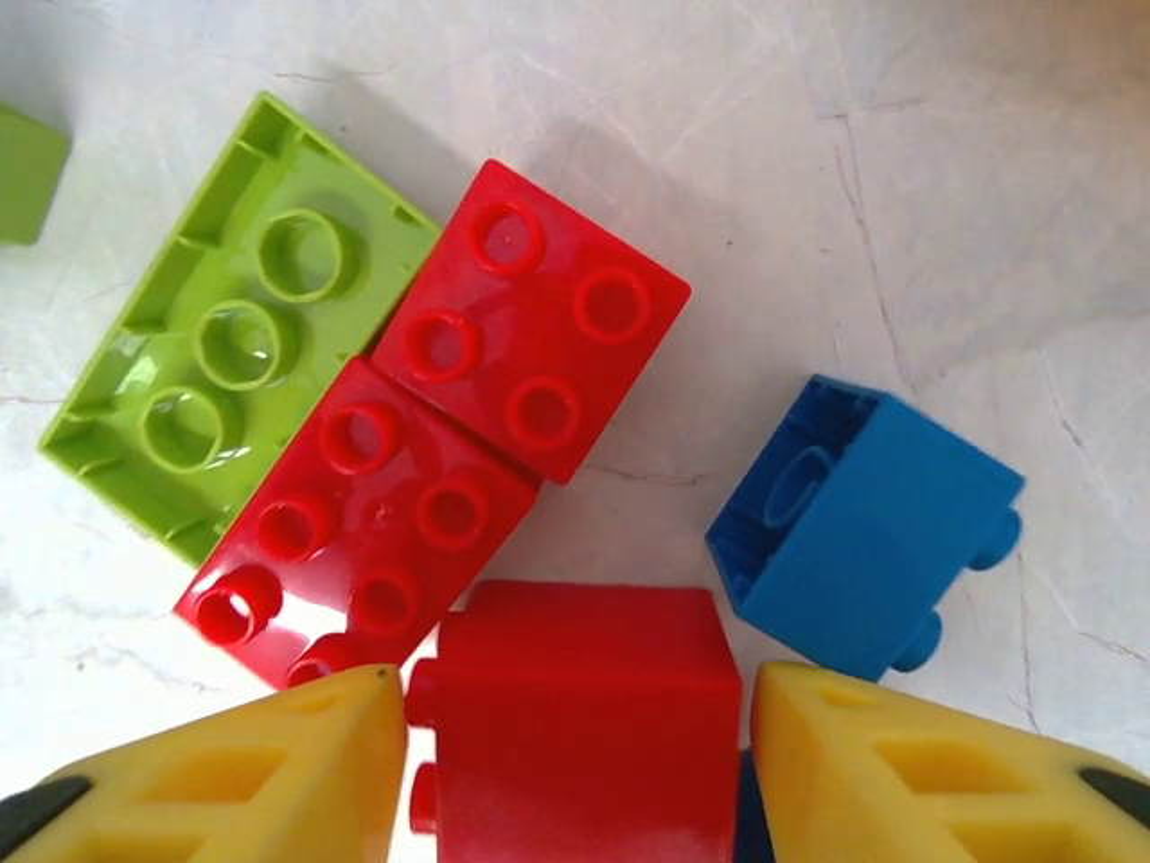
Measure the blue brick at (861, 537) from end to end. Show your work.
True size ≈ 3.1 cm
Endpoints: (789, 646), (937, 425)
Size in the image = sqrt((937 - 789)^2 + (646 - 425)^2) = 266 px
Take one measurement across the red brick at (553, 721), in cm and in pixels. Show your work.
True size ≈ 4.0 cm
Endpoints: (414, 721), (739, 721)
Size in the image = 739 - 414 = 325 px
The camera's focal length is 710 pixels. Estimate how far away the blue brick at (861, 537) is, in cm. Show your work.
Depth = focal length * true size / size in the image = 710 * 3.1 / 266 = 8.3 cm
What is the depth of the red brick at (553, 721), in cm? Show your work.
Depth = focal length * true size / size in the image = 710 * 4.0 / 325 = 8.7 cm
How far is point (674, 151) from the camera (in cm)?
10.6
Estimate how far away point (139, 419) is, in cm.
10.4
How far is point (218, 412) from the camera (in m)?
0.10
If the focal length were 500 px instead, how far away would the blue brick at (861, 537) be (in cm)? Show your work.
Depth = focal length * true size / size in the image = 500 * 3.1 / 266 = 5.8 cm
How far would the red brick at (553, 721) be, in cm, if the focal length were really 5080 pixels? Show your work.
Depth = focal length * true size / size in the image = 5080 * 4.0 / 325 = 62.5 cm
